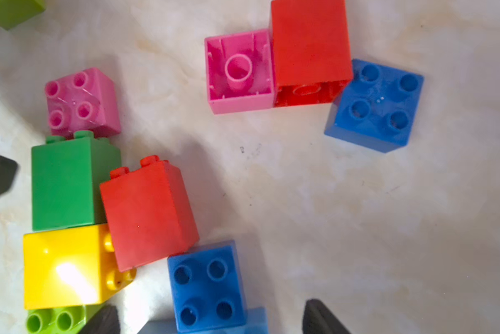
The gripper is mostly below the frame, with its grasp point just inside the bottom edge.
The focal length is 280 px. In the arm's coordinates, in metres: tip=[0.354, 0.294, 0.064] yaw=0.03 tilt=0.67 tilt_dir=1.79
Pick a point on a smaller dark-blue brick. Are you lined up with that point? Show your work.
Smaller dark-blue brick: pixel (207, 287)
Where the gripper would land, going straight down: (223, 294)
Error right in the image ≈ -0.008 m
Error up in the image ≈ 0.002 m
Image right, in the arm's axes = (cos(yaw), sin(yaw)) = (cos(0.03), sin(0.03)) = (1.000, 0.030)
Image up, in the arm's axes = (-sin(yaw), cos(yaw)) = (-0.030, 1.000)
Move = error right × image right + error up × image up = -0.008 × (1.000, 0.030) + 0.002 × (-0.030, 1.000) = (-0.008, 0.002) m
Goal = tip + move = (0.354, 0.294) + (-0.008, 0.002) = (0.346, 0.296) m
Length of the move = √((-0.008)² + 0.002²) = 0.008 m
Lined up (within 0.02 m)? 0.008 < 0.02, so yes
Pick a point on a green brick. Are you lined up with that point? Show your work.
Green brick: pixel (66, 184)
Where the gripper would land, going straight down: (223, 294)
Error right in the image ≈ -0.076 m
Error up in the image ≈ 0.046 m
Image right, in the arm's axes = (cos(yaw), sin(yaw)) = (cos(0.03), sin(0.03)) = (1.000, 0.030)
Image up, in the arm's axes = (-sin(yaw), cos(yaw)) = (-0.030, 1.000)
Move = error right × image right + error up × image up = -0.076 × (1.000, 0.030) + 0.046 × (-0.030, 1.000) = (-0.077, 0.044) m
Goal = tip + move = (0.354, 0.294) + (-0.077, 0.044) = (0.277, 0.338) m
Length of the move = √((-0.077)² + 0.044²) = 0.089 m
Lined up (within 0.02 m)? 0.089 ≥ 0.02, so no
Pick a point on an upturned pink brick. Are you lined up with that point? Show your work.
Upturned pink brick: pixel (239, 71)
Where the gripper would land, going straight down: (223, 294)
Error right in the image ≈ 0.008 m
Error up in the image ≈ 0.102 m
Image right, in the arm's axes = (cos(yaw), sin(yaw)) = (cos(0.03), sin(0.03)) = (1.000, 0.030)
Image up, in the arm's axes = (-sin(yaw), cos(yaw)) = (-0.030, 1.000)
Move = error right × image right + error up × image up = 0.008 × (1.000, 0.030) + 0.102 × (-0.030, 1.000) = (0.005, 0.102) m
Goal = tip + move = (0.354, 0.294) + (0.005, 0.102) = (0.359, 0.396) m
Length of the move = √(0.005² + 0.102²) = 0.102 m
Lined up (within 0.02 m)? 0.102 ≥ 0.02, so no
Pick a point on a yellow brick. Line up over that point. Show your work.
Yellow brick: pixel (64, 266)
Where the gripper would land, going straight down: (223, 294)
Error right in the image ≈ -0.074 m
Error up in the image ≈ 0.010 m
Image right, in the arm's axes = (cos(yaw), sin(yaw)) = (cos(0.03), sin(0.03)) = (1.000, 0.030)
Image up, in the arm's axes = (-sin(yaw), cos(yaw)) = (-0.030, 1.000)
Move = error right × image right + error up × image up = -0.074 × (1.000, 0.030) + 0.010 × (-0.030, 1.000) = (-0.074, 0.008) m
Goal = tip + move = (0.354, 0.294) + (-0.074, 0.008) = (0.280, 0.302) m
Length of the move = √((-0.074)² + 0.008²) = 0.074 m
Lined up to begin with (within 0.02 m)? 0.074 ≥ 0.02, so no
